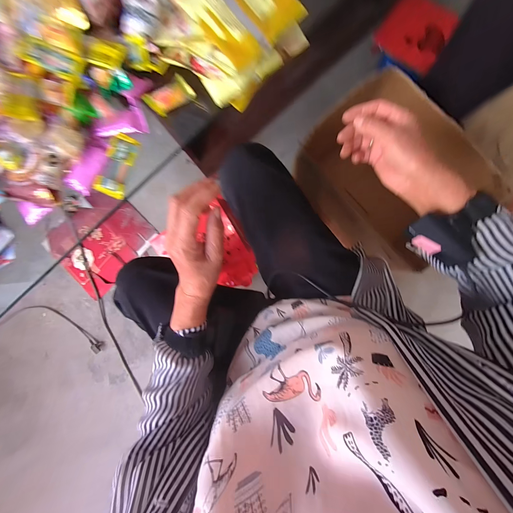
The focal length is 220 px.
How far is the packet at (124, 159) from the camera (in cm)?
35.6
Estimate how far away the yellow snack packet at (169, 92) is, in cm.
34.5
